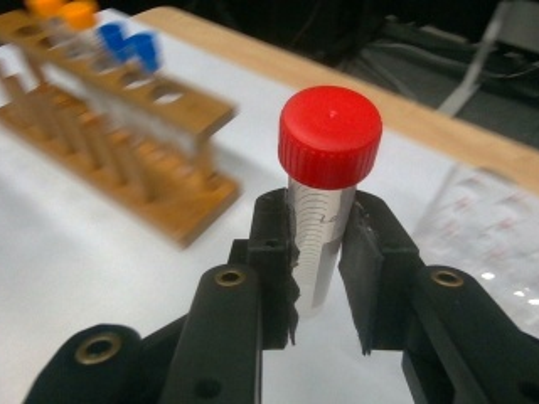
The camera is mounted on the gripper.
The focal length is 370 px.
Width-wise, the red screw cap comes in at 0.7 inches.
